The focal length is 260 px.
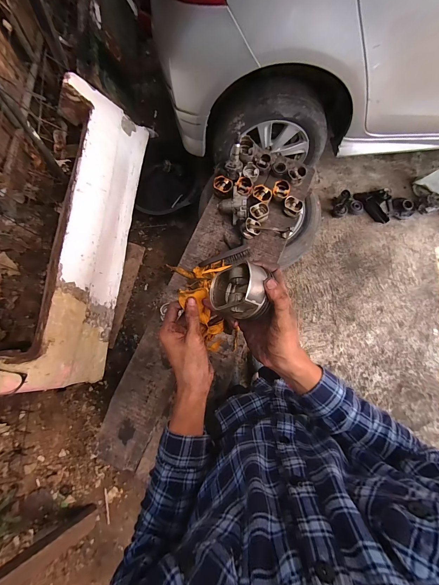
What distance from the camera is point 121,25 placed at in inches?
59.72

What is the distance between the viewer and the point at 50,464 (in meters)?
1.151

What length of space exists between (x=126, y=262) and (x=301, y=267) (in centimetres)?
99.1

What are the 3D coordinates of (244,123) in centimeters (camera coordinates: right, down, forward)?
(11.3, -76.2, 114.0)

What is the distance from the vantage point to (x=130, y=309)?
1354 mm

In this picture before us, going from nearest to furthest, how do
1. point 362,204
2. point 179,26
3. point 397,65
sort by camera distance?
point 179,26, point 397,65, point 362,204

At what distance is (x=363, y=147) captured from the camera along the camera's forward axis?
4.232 ft

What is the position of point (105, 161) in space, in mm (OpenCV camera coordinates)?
(-525, -606, 1161)

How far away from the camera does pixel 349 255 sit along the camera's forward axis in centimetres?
151.6

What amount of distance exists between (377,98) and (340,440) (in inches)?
54.27

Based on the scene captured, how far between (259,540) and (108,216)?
4.151 ft

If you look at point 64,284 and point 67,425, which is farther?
point 67,425

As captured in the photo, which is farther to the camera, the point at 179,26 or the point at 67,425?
the point at 67,425

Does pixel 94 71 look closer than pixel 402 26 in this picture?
No

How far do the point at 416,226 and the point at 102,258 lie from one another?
177.3 cm

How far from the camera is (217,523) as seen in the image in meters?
0.234

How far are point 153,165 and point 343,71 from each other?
39.23 inches

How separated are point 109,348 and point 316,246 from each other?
4.234ft

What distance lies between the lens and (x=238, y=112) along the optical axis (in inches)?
44.17

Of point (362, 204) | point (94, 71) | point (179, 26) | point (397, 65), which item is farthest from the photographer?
point (362, 204)

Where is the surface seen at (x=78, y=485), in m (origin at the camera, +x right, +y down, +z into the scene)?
(-0.642, 0.878, 1.156)

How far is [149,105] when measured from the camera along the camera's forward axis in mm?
1579

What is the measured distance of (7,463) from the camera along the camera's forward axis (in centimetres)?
107.4
